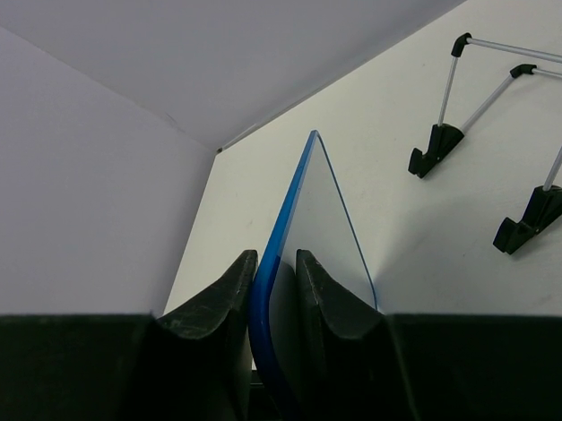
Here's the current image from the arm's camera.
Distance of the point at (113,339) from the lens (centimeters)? approximately 3.1cm
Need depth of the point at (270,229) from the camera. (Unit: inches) approximately 25.7in
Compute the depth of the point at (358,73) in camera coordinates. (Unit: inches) approximately 26.2in
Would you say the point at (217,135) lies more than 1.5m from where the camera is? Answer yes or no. no
